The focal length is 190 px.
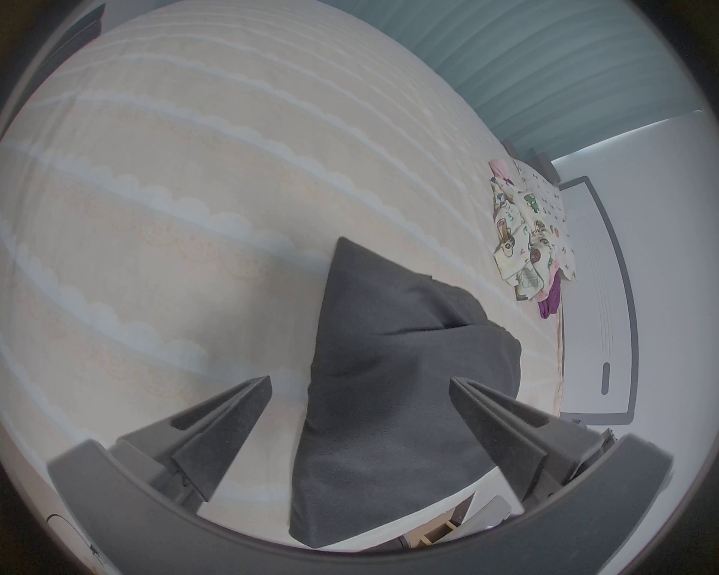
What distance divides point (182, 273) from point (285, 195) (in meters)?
0.082

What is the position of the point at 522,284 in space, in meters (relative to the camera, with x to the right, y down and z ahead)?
(0.327, -0.007, 0.317)

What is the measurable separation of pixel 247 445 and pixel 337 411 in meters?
0.058

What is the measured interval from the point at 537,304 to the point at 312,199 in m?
0.689

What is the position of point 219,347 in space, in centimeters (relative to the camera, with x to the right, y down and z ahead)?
(-7.4, 3.2, 8.7)

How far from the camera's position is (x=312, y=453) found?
0.089 m

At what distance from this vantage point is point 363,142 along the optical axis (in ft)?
0.571

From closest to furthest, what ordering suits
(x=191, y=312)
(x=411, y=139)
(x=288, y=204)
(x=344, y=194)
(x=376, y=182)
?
(x=191, y=312)
(x=288, y=204)
(x=344, y=194)
(x=376, y=182)
(x=411, y=139)

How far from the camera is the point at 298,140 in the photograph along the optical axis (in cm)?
13.5

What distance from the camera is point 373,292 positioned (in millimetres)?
128

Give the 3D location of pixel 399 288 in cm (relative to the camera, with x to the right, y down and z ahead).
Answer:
(2.9, 0.0, 13.7)

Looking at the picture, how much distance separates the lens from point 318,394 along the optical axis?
10.8 cm

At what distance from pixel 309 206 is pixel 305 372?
111mm

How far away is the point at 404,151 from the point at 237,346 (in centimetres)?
26.5

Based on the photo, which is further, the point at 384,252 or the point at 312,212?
the point at 384,252

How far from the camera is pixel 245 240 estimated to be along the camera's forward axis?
104 mm

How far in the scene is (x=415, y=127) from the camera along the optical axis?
0.806 ft

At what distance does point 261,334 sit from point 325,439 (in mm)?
74

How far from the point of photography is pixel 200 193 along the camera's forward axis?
93 mm

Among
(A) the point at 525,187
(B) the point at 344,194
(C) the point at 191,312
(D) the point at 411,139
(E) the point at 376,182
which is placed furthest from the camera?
(A) the point at 525,187

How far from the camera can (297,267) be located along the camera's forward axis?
11.9cm

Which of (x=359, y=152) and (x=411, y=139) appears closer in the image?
(x=359, y=152)

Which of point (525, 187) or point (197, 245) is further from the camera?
point (525, 187)
